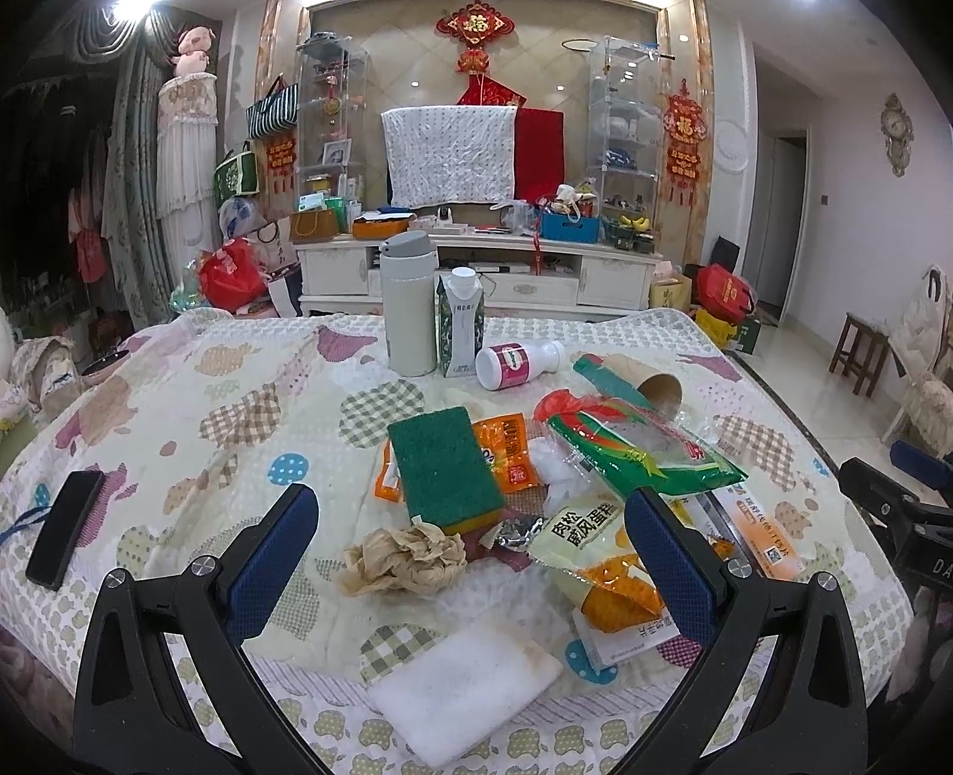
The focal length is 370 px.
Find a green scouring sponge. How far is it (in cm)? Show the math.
Position in the image: (448, 485)
Endpoints: (401, 486), (484, 460)
Size in the image = √((484 − 401)² + (486 − 460)²) = 87 px
Physical size ≈ 6.5 cm
Depth = focal length × physical size / size in the image = 370 × 6.5 / 87 = 27.6 cm
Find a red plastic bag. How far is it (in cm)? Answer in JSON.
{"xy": [230, 278], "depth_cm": 176.0}
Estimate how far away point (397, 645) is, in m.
0.180
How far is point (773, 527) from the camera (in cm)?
21.4
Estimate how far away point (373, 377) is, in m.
0.444
